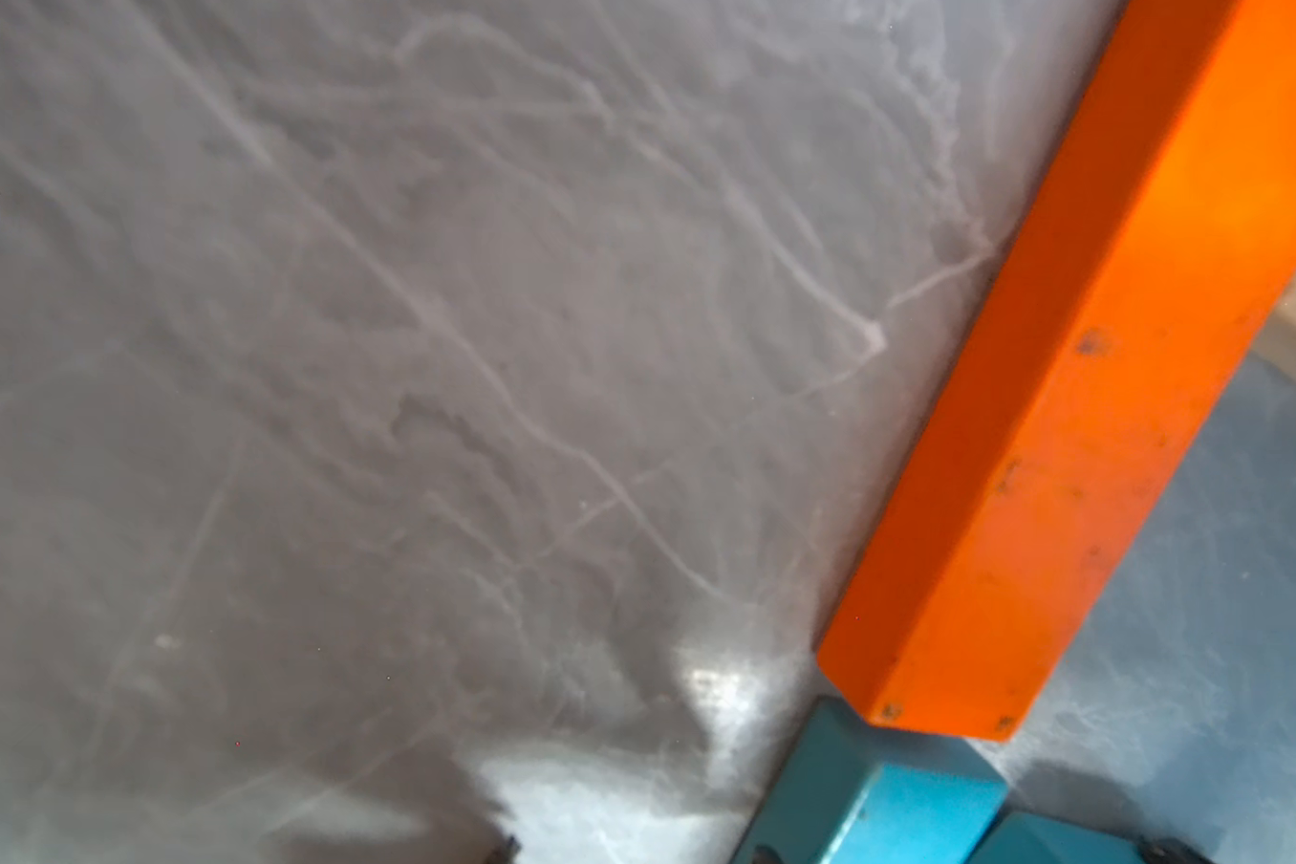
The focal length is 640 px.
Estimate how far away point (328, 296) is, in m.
0.061
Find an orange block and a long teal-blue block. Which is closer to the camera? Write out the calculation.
Orange block: pixel (1263, 54), depth ≈ 6.4 cm
Long teal-blue block: pixel (880, 807), depth ≈ 9.1 cm
Compare the depths: 6.4 < 9.1
Closer to the camera: orange block
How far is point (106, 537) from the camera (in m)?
0.064
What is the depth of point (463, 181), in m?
0.061
